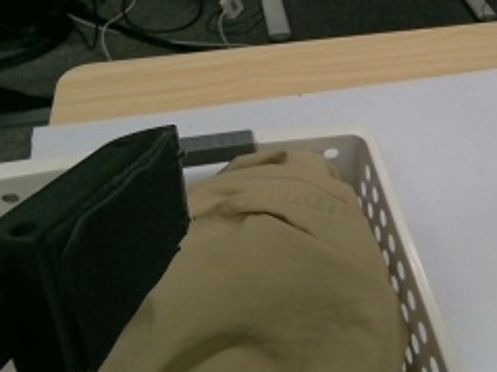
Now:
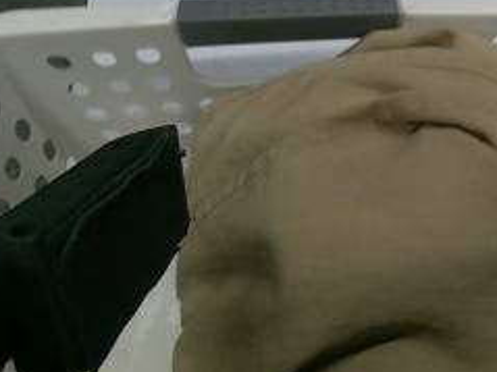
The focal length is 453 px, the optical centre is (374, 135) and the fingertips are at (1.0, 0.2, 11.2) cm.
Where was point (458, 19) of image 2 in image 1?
[296, 143]
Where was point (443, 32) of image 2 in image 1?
[281, 153]
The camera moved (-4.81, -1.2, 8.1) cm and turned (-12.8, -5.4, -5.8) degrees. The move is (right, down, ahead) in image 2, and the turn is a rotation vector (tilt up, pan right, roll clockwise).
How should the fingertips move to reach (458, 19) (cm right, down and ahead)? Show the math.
Match in image 1: (296, 143)
Lens distortion: small
With the camera's turn undone = (296, 143) rotated by (12.8, 5.4, 5.8) degrees = (343, 35)
Disparity in x = 343 - 458 = -115 px
Pixels from centre = 343 - 374 = -31 px
Depth = (focal length * move right - pixels from centre * move ahead) / disparity = (453 * (-4.81) - (-31) * 8.1) / (-115) = (-2178.93 - (-251.1)) / (-115) = -1927.83 / (-115) = 16.8 cm
Right of the camera = (x - centre x) * depth / focal length = (458 - 374) * 16.8 / 453 = 3.1 cm
Down from the camera = (y - centre y) * depth / focal length = (19 - 135) * 16.8 / 453 = -4.3 cm
Offset = (right, down, depth) - fingertips = (3.1, -4.3, 16.8) - (1.0, 0.2, 11.2) = (2.1, -4.5, 5.6) cm
Is that point where the fingertips would close? no
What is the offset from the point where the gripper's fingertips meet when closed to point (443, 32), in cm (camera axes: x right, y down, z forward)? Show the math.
Match in image 1: (281, 153)
Lens distortion: small
With the camera's turn undone = (281, 153) rotated by (12.8, 5.4, 5.8) degrees = (327, 44)
Disparity in x = 327 - 443 = -116 px
Pixels from centre = 327 - 374 = -47 px
Depth = (focal length * move right - pixels from centre * move ahead) / disparity = (453 * (-4.81) - (-47) * 8.1) / (-116) = (-2178.93 - (-380.7)) / (-116) = -1798.23 / (-116) = 15.5 cm
Right of the camera = (x - centre x) * depth / focal length = (443 - 374) * 15.5 / 453 = 2.4 cm
Down from the camera = (y - centre y) * depth / focal length = (32 - 135) * 15.5 / 453 = -3.5 cm
Offset = (right, down, depth) - fingertips = (2.4, -3.5, 15.5) - (1.0, 0.2, 11.2) = (1.4, -3.7, 4.3) cm
Is that point where the fingertips would close? no
